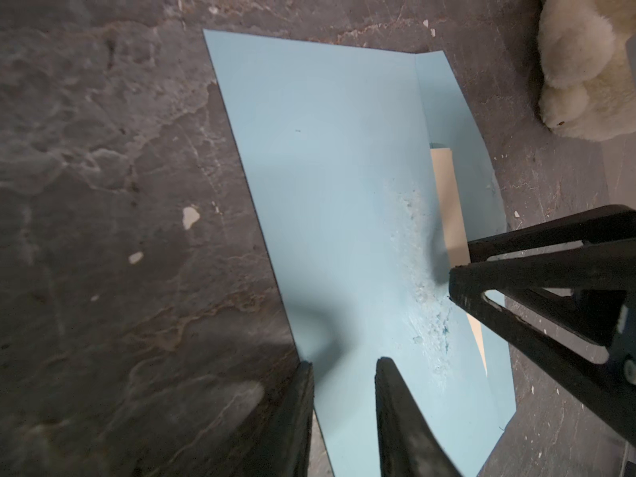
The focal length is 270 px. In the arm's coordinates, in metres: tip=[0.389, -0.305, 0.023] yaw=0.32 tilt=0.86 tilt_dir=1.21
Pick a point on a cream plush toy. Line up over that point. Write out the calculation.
Cream plush toy: pixel (590, 105)
Where the gripper would land: (326, 371)
Offset right in the picture ~ 0.265 m
Offset up in the picture ~ 0.179 m
Picture right, in the arm's axes = (cos(yaw), sin(yaw)) = (cos(0.32), sin(0.32)) = (0.949, 0.315)
Picture up, in the arm's axes = (-sin(yaw), cos(yaw)) = (-0.315, 0.949)
Move = offset right * picture right + offset up * picture up = 0.265 * (0.949, 0.315) + 0.179 * (-0.315, 0.949) = (0.195, 0.253) m
New position = tip + move = (0.389, -0.305) + (0.195, 0.253) = (0.584, -0.052) m
Distance to move = sqrt(0.195**2 + 0.253**2) = 0.319 m
Lined up to begin with (within 0.02 m)? 0.319 >= 0.02, so no
